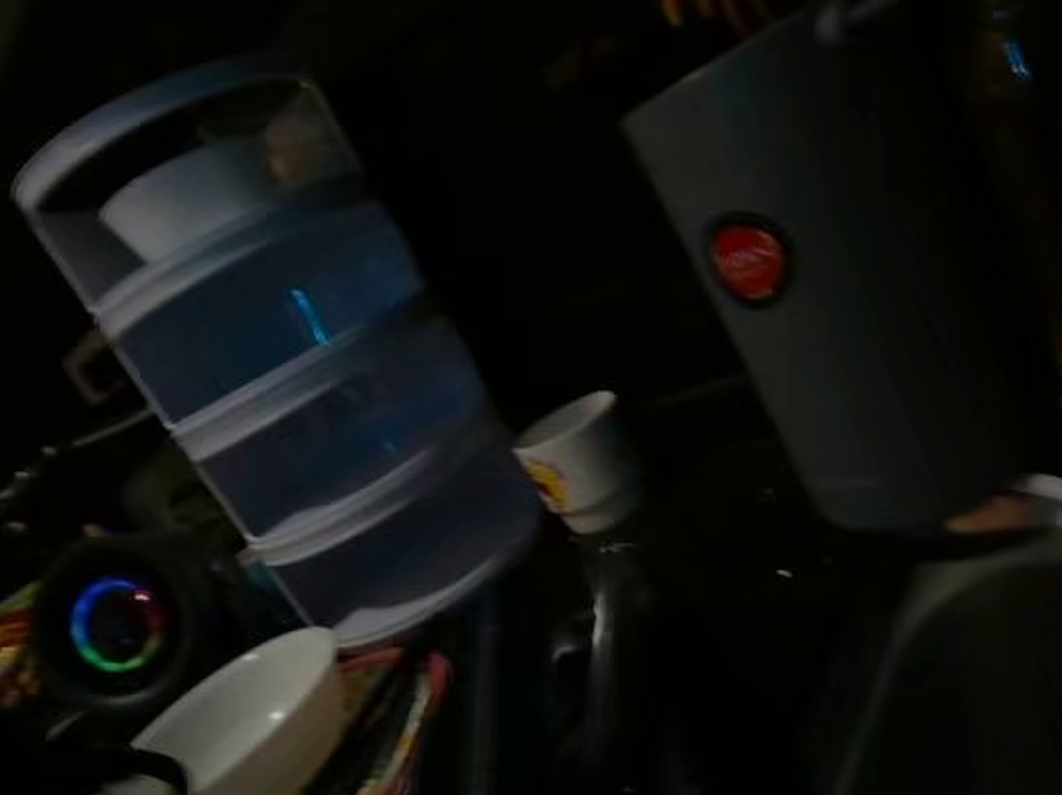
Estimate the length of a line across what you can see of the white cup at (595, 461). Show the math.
True size ≈ 7.2 cm
Edge pixels: (542, 492), (626, 444)
Size in the image = √((626 − 542)² + (492 − 444)²) = 97 px
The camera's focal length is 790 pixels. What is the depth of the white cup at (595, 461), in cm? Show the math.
Depth = focal length × true size / size in the image = 790 × 7.2 / 97 = 58.6 cm
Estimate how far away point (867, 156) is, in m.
0.333
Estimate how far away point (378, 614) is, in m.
0.606
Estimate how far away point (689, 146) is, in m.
0.357
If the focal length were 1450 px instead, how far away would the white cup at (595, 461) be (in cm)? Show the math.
Depth = focal length × true size / size in the image = 1450 × 7.2 / 97 = 107.6 cm
